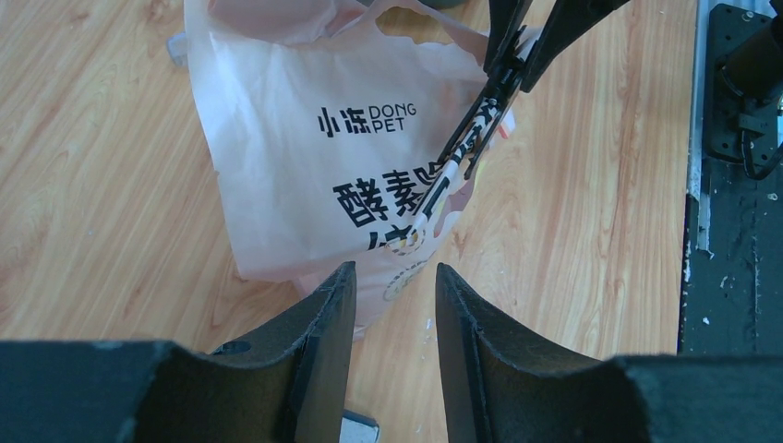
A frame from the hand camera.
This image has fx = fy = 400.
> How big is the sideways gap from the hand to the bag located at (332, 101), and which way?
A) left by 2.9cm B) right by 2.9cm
A
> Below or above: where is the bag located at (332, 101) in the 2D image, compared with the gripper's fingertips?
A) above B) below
A
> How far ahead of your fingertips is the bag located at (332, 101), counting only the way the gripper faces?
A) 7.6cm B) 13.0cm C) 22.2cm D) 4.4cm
A
